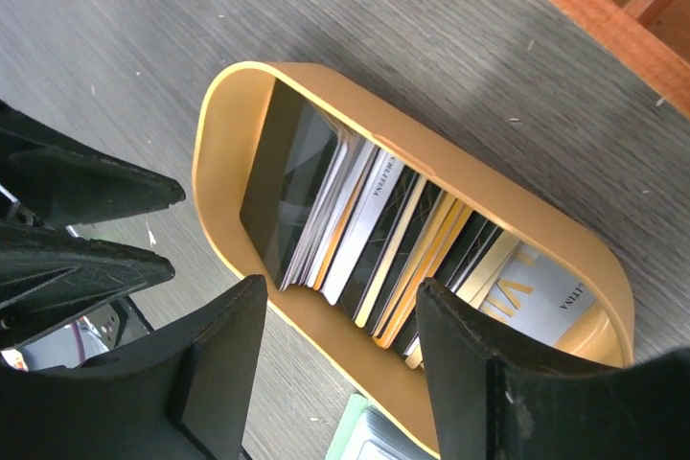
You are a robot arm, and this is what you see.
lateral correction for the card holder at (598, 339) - right
